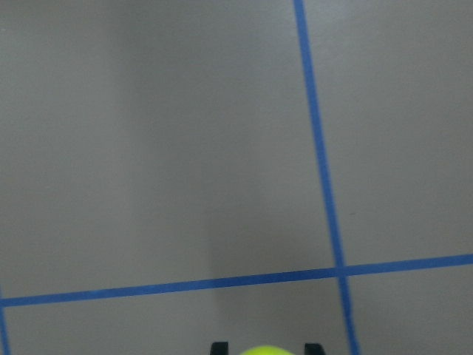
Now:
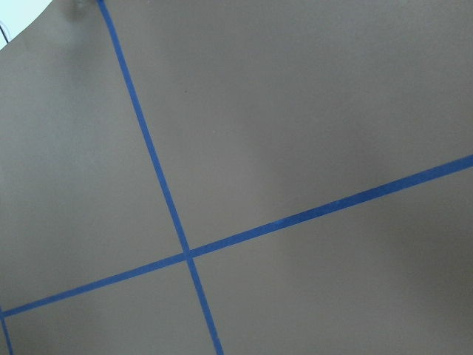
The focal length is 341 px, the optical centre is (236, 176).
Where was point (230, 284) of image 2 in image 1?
[10, 342]
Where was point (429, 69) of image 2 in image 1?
[225, 196]
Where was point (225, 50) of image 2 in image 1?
[59, 112]
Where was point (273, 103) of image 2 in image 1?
[92, 180]
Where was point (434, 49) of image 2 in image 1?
[232, 181]
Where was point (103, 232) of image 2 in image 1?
out of view
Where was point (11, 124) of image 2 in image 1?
out of view
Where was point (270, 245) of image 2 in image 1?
[58, 313]
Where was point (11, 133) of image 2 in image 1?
out of view
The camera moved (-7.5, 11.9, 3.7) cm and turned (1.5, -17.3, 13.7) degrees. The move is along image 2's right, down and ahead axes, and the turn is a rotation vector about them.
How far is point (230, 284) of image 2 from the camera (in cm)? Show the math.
Match in image 1: (10, 342)
Lens distortion: small
With the camera's turn undone = (10, 342) rotated by (-1.5, 17.3, -13.7) degrees = (173, 365)
Disparity in y = 365 - 284 = 81 px
Pixels from centre = 365 - 176 = 189 px
Depth = (focal length · move down - pixels from centre · move ahead) / disparity = (341 · 11.9 - 189 · 3.7) / 81 = (4057.9 - 699.3) / 81 = 3358.6 / 81 = 41.5 cm
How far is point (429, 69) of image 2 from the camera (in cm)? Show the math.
Match in image 1: (225, 196)
Lens distortion: small
With the camera's turn undone = (225, 196) rotated by (-1.5, 17.3, -13.7) degrees = (336, 195)
Disparity in y = 195 - 69 = 126 px
Pixels from centre = 195 - 176 = 19 px
Depth = (focal length · move down - pixels from centre · move ahead) / disparity = (341 · 11.9 - 19 · 3.7) / 126 = (4057.9 - 70.3) / 126 = 3987.6 / 126 = 31.6 cm
